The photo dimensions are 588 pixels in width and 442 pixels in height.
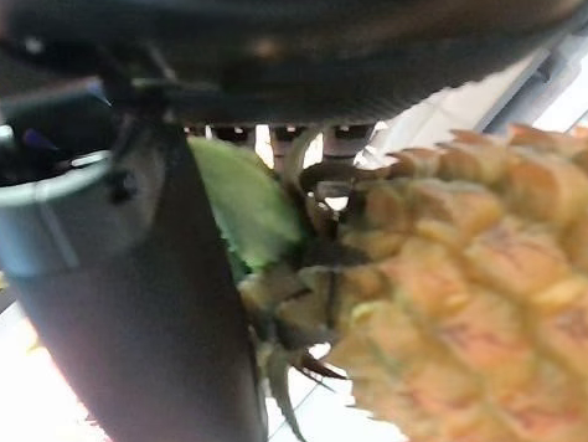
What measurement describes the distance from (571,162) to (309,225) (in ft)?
0.173

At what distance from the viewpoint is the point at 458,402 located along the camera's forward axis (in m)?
0.077

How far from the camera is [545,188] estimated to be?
7.6 centimetres

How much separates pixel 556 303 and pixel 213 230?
6.3cm

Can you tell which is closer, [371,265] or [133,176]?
[133,176]

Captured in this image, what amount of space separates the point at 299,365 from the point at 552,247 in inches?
2.46

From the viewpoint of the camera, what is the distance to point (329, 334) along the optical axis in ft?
0.295

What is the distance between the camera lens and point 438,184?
0.273 feet

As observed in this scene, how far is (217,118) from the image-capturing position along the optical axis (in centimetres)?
6.4

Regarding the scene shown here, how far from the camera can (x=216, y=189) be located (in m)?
0.085

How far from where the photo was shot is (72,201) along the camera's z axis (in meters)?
0.051

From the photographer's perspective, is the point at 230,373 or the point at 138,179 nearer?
the point at 138,179

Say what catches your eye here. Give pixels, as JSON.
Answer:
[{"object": "leaves", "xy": [243, 205]}]

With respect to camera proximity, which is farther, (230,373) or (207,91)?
(230,373)

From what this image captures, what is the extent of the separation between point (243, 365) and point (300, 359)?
19 millimetres

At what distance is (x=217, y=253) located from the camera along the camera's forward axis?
7.1 centimetres

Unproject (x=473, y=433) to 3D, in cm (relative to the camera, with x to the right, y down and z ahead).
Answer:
(3.5, 4.2, 7.7)

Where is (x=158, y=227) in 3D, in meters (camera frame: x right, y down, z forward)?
(-0.022, 0.001, 0.059)
